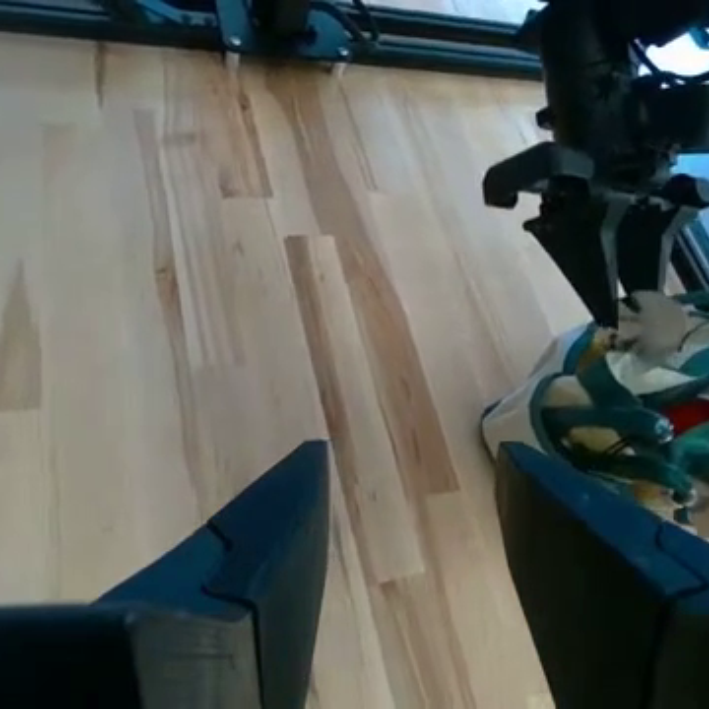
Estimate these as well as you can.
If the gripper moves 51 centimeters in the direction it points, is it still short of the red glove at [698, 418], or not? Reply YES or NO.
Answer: NO
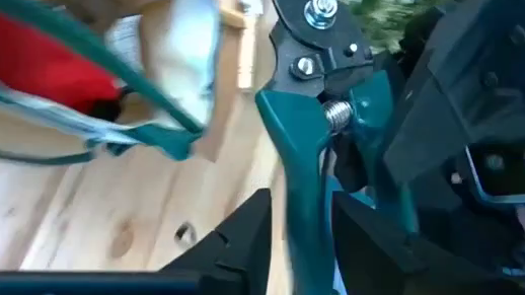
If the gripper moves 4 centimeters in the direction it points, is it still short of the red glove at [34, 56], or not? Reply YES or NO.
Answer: YES
